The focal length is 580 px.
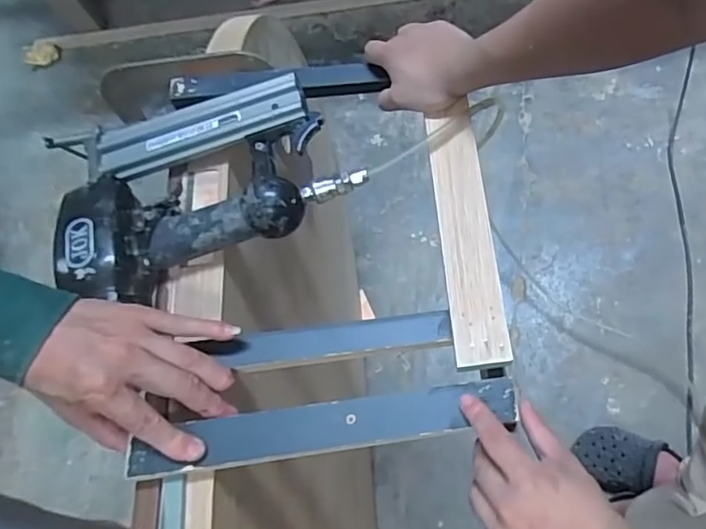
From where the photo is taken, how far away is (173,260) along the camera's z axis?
53.9 centimetres

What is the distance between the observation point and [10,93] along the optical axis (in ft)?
5.723

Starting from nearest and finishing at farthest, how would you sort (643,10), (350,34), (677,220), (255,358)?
(643,10) → (255,358) → (677,220) → (350,34)

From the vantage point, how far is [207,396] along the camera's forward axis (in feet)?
1.581

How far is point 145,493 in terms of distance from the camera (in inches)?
19.25

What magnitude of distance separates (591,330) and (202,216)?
3.138 ft

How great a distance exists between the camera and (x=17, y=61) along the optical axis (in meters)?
1.754

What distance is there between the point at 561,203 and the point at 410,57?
920 mm

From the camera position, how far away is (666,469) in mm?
1027

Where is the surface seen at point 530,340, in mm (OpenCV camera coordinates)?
(396, 168, 1243)

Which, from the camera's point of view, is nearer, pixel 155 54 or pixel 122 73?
pixel 122 73

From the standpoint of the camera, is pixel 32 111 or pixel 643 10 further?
pixel 32 111

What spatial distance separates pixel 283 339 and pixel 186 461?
10.9 cm

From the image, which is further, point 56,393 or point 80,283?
point 80,283

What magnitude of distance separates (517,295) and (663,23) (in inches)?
39.05

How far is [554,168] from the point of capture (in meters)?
1.377

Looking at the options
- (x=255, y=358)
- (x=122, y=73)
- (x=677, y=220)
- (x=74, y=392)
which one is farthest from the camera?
(x=677, y=220)

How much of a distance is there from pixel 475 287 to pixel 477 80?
183 millimetres

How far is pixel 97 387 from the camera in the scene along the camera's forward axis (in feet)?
1.449

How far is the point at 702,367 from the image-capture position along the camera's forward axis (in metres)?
1.130

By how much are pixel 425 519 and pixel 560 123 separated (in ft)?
3.177

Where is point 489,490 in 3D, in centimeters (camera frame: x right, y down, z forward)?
(10.0, 16.1, 41.3)

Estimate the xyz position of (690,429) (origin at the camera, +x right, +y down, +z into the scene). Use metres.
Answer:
(0.682, 0.337, 1.092)
